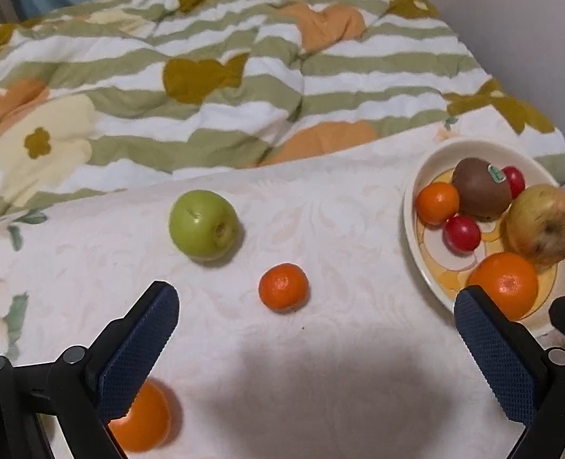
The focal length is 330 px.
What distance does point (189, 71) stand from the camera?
22.47 inches

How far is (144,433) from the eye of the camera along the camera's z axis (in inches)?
6.61

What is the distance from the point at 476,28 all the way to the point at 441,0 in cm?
22.2

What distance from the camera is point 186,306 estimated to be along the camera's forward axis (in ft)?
0.80

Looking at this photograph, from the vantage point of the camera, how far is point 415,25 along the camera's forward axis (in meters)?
0.72

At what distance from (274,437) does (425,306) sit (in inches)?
6.08

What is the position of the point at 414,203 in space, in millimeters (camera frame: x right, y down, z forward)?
(107, -20, 252)

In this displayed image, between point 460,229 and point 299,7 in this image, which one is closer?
point 460,229

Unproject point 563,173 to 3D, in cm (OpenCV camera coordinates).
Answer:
(51.8, -8.8, 43.7)

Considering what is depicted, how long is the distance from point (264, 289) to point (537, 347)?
17.9 cm

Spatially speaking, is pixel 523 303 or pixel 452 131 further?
pixel 452 131

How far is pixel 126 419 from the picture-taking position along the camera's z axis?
6.49 inches

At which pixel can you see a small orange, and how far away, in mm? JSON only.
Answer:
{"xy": [283, 287], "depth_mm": 220}

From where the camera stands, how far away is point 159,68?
0.57 m

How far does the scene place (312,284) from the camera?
0.25 m

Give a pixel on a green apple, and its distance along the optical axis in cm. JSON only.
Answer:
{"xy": [204, 224], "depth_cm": 22.7}

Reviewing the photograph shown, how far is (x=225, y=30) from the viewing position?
0.70m

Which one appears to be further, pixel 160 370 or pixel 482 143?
pixel 482 143

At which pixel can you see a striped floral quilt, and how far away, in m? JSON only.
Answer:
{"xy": [214, 89], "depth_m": 0.569}

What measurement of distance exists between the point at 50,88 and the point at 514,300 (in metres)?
0.93
